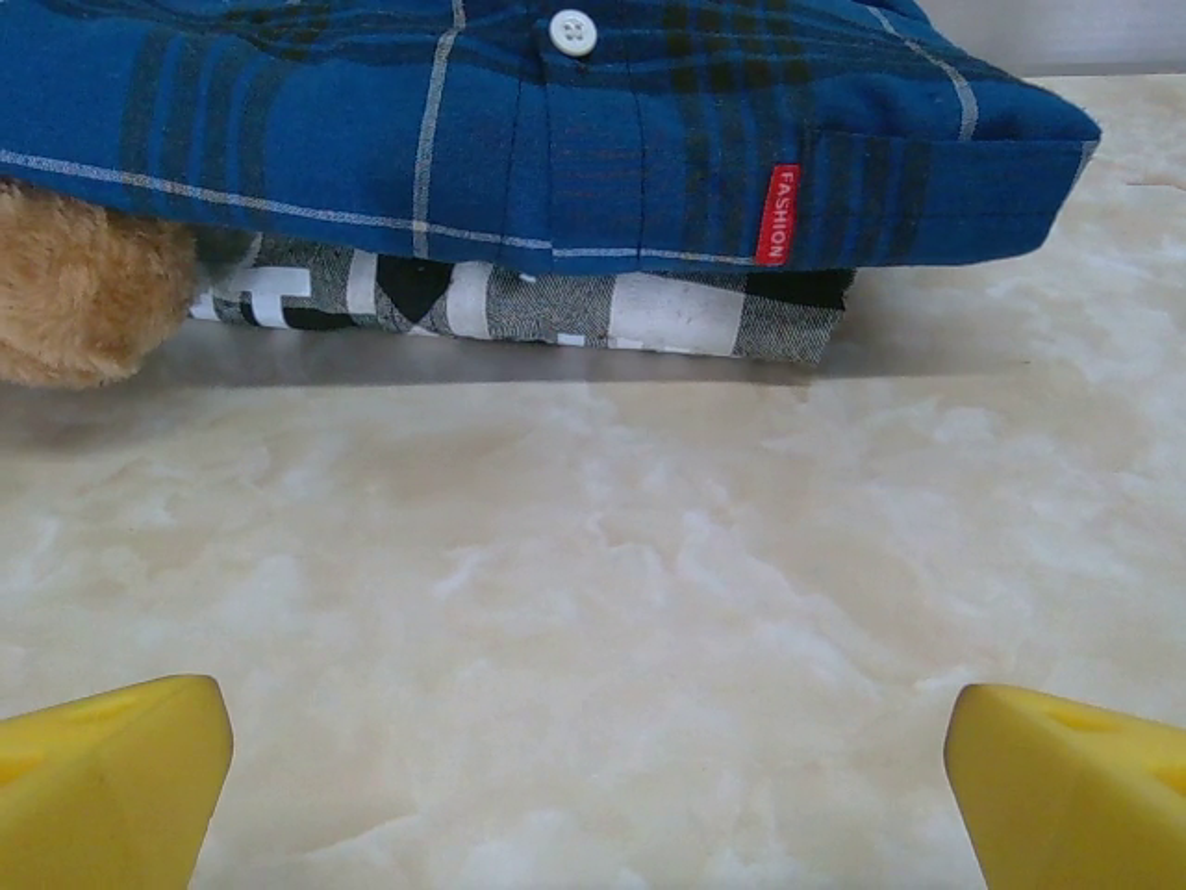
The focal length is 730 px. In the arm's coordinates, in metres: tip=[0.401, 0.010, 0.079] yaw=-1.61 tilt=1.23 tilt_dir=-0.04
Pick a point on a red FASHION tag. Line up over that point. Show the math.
Red FASHION tag: at (781, 214)
Where the gripper would land: (583, 864)
Offset right in the image ≈ 0.048 m
Offset up in the image ≈ 0.130 m
Image right, in the arm's axes = (cos(yaw), sin(yaw)) = (cos(-1.61), sin(-1.61)) = (-0.039, -0.999)
Image up, in the arm's axes = (-sin(yaw), cos(yaw)) = (0.999, -0.039)
Move = offset right × image right + offset up × image up = 0.048 × (-0.039, -0.999) + 0.130 × (0.999, -0.039) = (0.128, -0.053) m
New position = tip + move = (0.401, 0.010) + (0.128, -0.053) = (0.529, -0.043) m
Distance to move = √(0.128² + (-0.053)²) = 0.139 m
Lined up already (within 0.02 m)? 0.139 ≥ 0.02, so no
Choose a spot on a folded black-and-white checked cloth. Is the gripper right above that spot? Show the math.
Folded black-and-white checked cloth: at (556, 312)
Where the gripper would land: (583, 864)
Offset right in the image ≈ -0.010 m
Offset up in the image ≈ 0.147 m
Image right, in the arm's axes = (cos(yaw), sin(yaw)) = (cos(-1.61), sin(-1.61)) = (-0.039, -0.999)
Image up, in the arm's axes = (-sin(yaw), cos(yaw)) = (0.999, -0.039)
Move = offset right × image right + offset up × image up = -0.010 × (-0.039, -0.999) + 0.147 × (0.999, -0.039) = (0.147, 0.004) m
New position = tip + move = (0.401, 0.010) + (0.147, 0.004) = (0.548, 0.014) m
Distance to move = √(0.147² + 0.004²) = 0.147 m
Lined up (within 0.02 m)? 0.147 ≥ 0.02, so no
